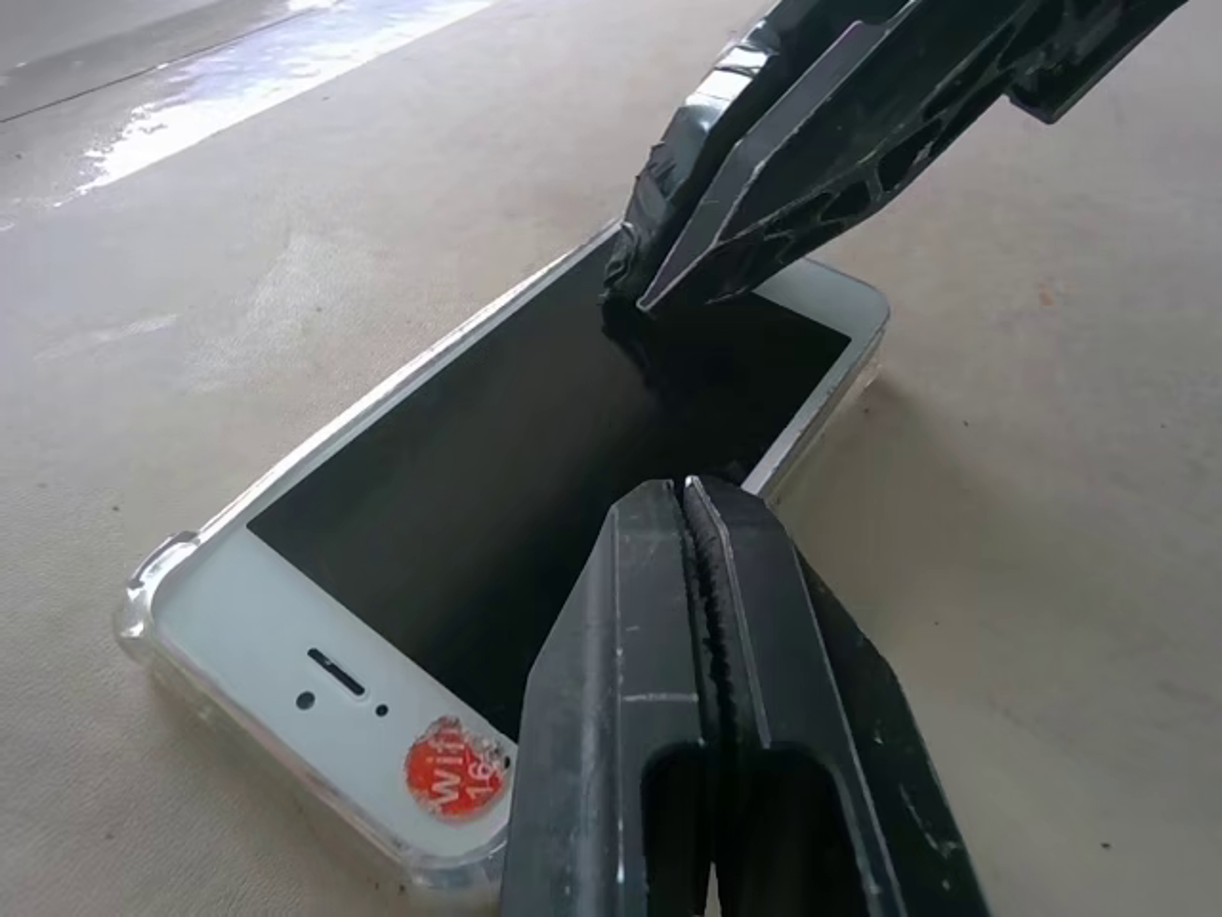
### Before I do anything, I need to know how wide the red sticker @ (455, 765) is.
about 1.1cm

